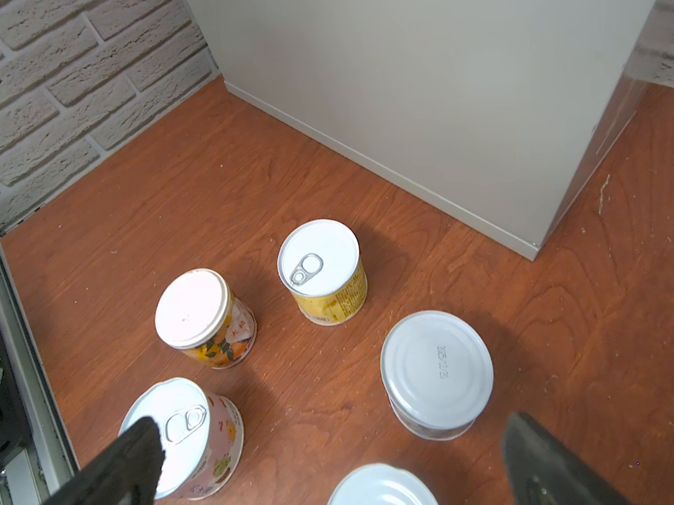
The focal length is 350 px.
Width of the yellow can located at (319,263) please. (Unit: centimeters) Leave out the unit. 7.0
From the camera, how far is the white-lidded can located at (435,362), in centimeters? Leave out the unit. 24.3
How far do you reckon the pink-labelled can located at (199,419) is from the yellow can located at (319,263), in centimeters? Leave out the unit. 14.5
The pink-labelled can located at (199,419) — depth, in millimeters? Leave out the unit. 258
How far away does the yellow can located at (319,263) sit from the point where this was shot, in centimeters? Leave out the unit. 30.9
